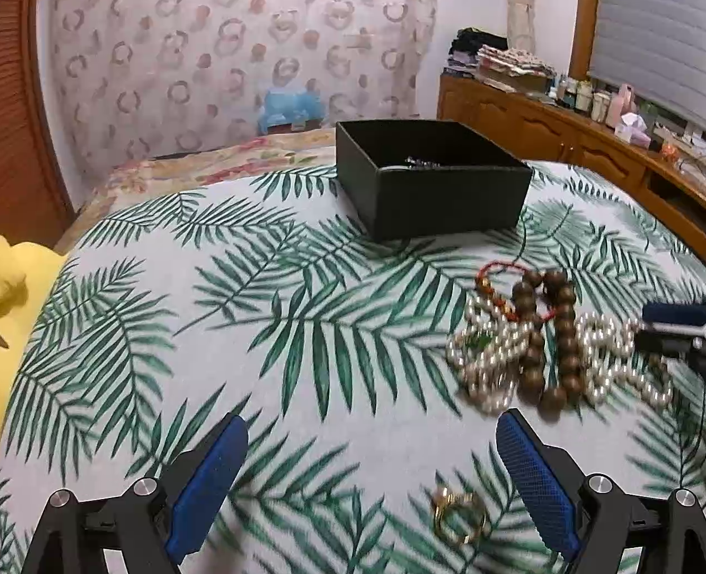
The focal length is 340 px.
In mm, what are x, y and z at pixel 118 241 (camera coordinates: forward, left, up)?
(259, 216, 47)

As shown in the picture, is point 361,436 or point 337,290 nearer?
point 361,436

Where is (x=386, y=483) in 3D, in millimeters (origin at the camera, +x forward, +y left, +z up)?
(121, -13, -79)

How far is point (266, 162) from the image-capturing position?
112.8 centimetres

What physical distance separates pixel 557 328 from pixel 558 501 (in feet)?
0.44

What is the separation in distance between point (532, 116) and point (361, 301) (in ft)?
5.39

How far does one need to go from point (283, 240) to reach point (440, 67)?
2294mm

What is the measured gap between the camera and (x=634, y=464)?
0.11m

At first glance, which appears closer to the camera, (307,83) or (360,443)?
(360,443)

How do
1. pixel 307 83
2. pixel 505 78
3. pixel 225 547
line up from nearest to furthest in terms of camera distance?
pixel 225 547 → pixel 505 78 → pixel 307 83

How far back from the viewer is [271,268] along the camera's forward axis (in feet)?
0.72

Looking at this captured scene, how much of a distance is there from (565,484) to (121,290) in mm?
272

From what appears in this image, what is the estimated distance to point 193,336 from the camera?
0.585ft

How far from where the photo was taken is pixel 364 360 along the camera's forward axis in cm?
16.7

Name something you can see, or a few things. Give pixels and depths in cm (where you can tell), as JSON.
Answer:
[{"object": "gold ring", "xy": [459, 510]}, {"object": "wooden sideboard", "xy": [623, 155], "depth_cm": 92.4}, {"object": "black open box", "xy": [432, 182], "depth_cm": 21.5}, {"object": "palm-leaf cloth", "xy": [291, 333], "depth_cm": 18.1}]

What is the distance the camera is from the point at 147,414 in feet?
0.46

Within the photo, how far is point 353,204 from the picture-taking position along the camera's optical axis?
0.28 meters

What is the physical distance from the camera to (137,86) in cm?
141.6
